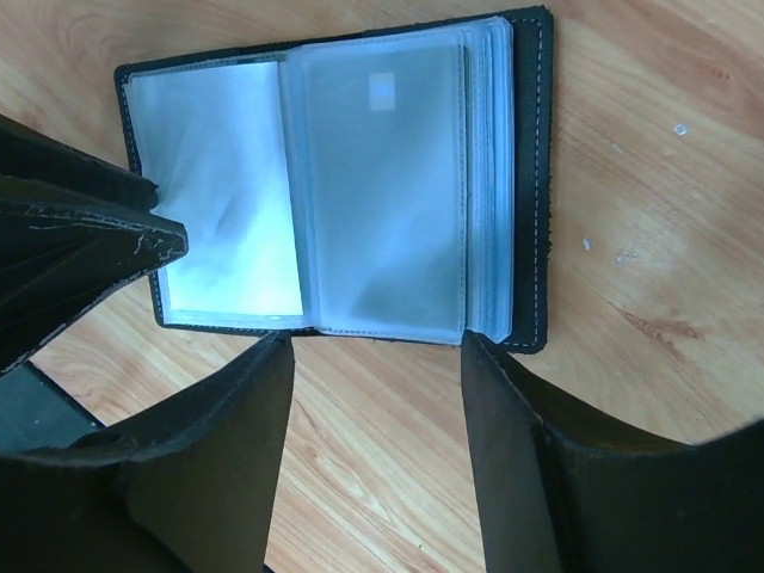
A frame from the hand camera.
How far forward is the card holder at [386, 285], measured from the fingertips along where the gripper points?
2.7 centimetres
What is the lateral distance, with direction, from the gripper tips to the card holder at [386, 285]?
right: 0.9 centimetres
